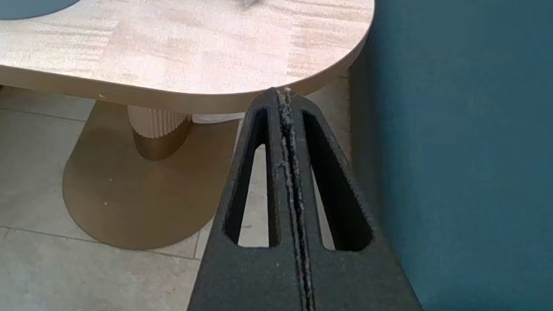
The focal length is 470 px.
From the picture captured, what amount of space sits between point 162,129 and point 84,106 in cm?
29.2

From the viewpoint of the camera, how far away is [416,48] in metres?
0.80

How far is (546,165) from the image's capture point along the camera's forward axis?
2.207ft

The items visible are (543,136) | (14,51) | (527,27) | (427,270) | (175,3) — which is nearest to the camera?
(14,51)

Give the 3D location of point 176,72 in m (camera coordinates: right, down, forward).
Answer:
(-0.069, -0.056, 0.310)

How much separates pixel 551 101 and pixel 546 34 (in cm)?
18.3

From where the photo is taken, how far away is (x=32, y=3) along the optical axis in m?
0.32

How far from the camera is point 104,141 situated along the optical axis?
1178mm

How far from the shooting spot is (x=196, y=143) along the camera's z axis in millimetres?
1217

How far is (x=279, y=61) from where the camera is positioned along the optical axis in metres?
0.33

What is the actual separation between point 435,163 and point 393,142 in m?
0.07

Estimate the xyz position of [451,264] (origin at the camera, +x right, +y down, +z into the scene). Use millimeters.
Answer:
(201, 127, 570)

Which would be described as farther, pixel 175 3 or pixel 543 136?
pixel 543 136

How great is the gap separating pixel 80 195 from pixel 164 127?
10.24 inches

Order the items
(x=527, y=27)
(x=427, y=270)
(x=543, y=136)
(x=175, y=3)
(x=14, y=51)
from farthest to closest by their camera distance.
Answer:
(x=527, y=27) → (x=543, y=136) → (x=427, y=270) → (x=175, y=3) → (x=14, y=51)

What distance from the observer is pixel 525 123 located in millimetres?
720

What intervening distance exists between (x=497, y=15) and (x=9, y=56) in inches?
33.72

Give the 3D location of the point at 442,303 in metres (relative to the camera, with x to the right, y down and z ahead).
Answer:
(0.188, 0.168, 0.562)

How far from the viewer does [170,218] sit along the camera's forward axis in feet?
3.57

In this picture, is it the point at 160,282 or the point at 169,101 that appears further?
the point at 160,282

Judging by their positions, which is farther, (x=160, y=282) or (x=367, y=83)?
(x=160, y=282)

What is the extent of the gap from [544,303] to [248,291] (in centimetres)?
59.6

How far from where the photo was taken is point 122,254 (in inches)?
39.00
